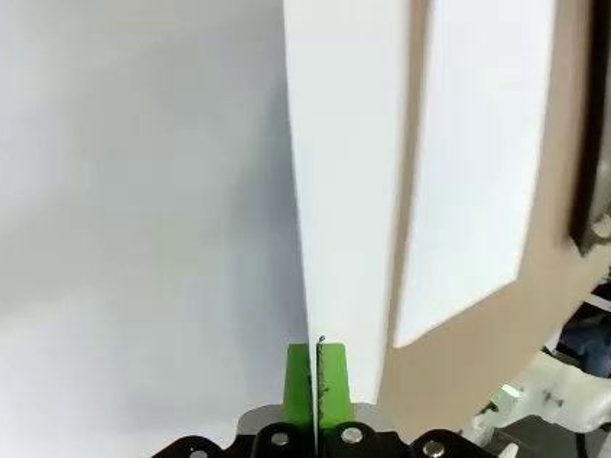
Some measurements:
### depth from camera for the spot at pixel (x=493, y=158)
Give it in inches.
16.5 in.

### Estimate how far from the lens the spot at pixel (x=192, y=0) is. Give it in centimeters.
Maybe 19.7 cm.

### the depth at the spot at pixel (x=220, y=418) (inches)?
Maybe 11.1 in.

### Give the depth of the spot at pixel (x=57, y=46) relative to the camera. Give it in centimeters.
Depth: 16.6 cm.

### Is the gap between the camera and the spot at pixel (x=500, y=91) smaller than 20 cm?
no

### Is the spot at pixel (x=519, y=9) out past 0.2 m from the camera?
yes

